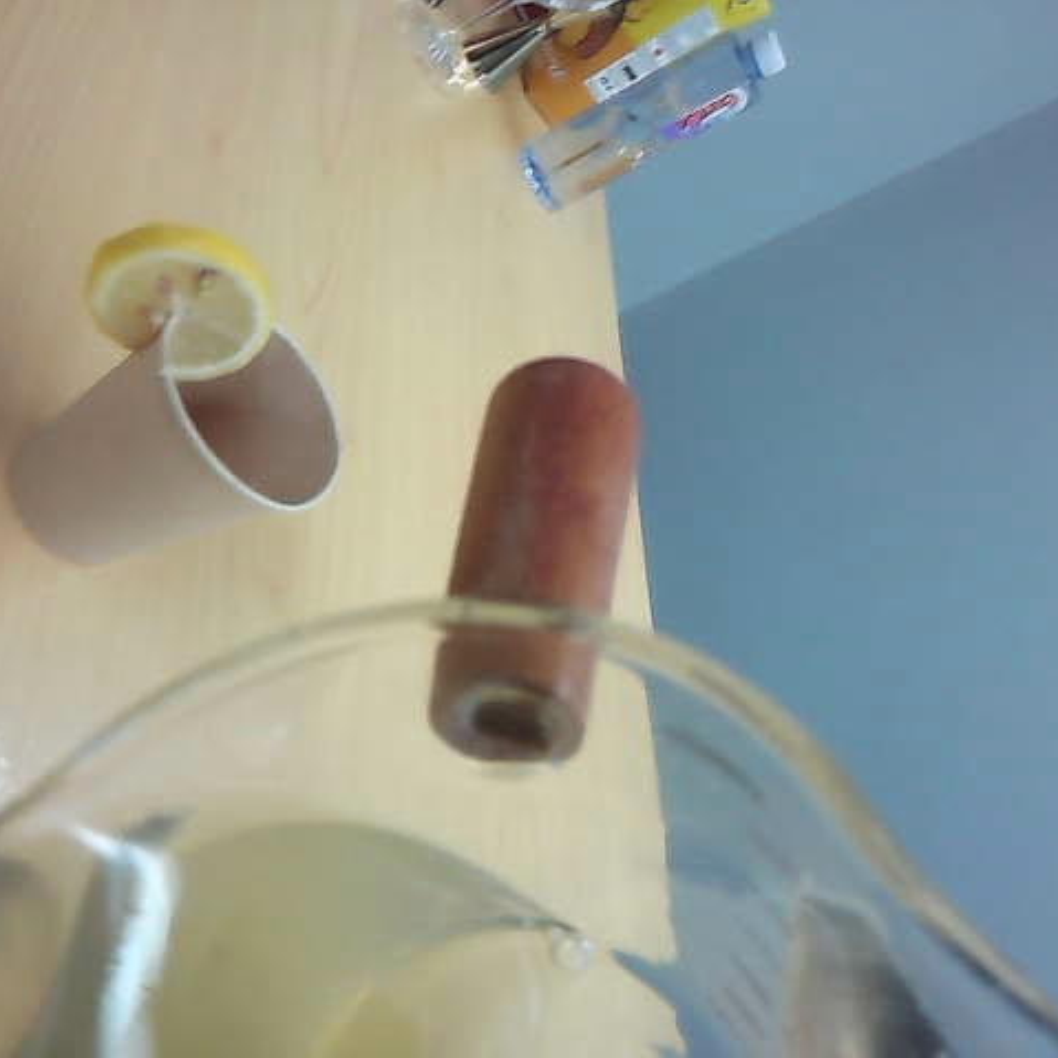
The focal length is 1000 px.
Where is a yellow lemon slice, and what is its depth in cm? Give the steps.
Location: (173, 283)
Edge pixels: (154, 341), (219, 235)
Span in pixels = √((219 − 154)² + (341 − 235)²) = 124 px
True span ≈ 3.9 cm
Distance = focal length × true span / span in pixels = 1000 × 3.9 / 124 = 31.5 cm
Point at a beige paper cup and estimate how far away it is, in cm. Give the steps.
Location: (157, 460)
Edge pixels: (146, 350), (193, 532)
Span in pixels = √((193 − 146)² + (532 − 350)²) = 188 px
True span ≈ 6.2 cm
Distance = focal length × true span / span in pixels = 1000 × 6.2 / 188 = 33.0 cm
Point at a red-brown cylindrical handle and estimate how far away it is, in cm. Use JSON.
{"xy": [555, 460], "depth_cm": 10.3}
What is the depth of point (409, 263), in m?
0.654
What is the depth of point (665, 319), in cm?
260.9
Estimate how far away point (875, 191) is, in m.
2.406
